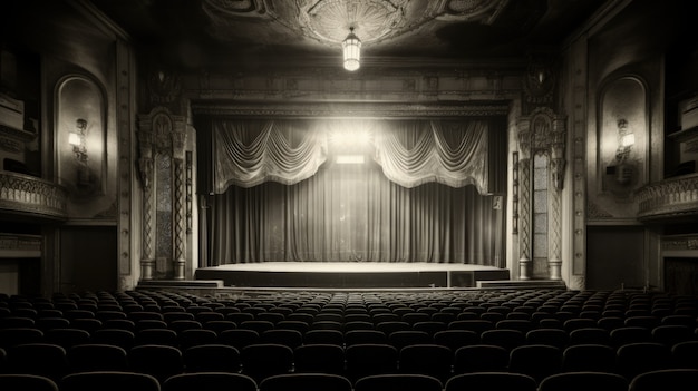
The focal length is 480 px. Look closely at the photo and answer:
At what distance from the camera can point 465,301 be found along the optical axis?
7.52 m

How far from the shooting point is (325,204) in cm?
1625

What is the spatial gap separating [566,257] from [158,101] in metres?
11.0

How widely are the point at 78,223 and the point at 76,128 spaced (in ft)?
7.41

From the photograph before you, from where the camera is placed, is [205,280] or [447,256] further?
[447,256]

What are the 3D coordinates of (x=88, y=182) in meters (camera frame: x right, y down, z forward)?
(-6.20, -0.32, 11.45)

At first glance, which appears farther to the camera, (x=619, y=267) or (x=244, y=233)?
(x=244, y=233)

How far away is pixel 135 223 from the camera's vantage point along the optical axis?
38.7 ft

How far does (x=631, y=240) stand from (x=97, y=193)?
12.9 m

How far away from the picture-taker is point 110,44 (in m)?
11.6

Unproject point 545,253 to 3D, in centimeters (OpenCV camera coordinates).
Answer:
(502, 148, 1227)

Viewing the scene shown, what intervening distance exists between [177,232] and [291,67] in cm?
524

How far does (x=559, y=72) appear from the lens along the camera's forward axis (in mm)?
12398

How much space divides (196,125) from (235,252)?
430 centimetres

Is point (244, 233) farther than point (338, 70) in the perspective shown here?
Yes

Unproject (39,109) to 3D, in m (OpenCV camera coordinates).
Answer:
(-7.17, -1.99, 11.16)

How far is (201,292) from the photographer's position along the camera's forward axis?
36.5ft

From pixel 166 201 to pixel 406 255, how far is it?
784 cm

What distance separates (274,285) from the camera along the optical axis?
38.7 ft

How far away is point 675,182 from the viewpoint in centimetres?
977

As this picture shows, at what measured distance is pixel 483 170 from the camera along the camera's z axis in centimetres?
1363
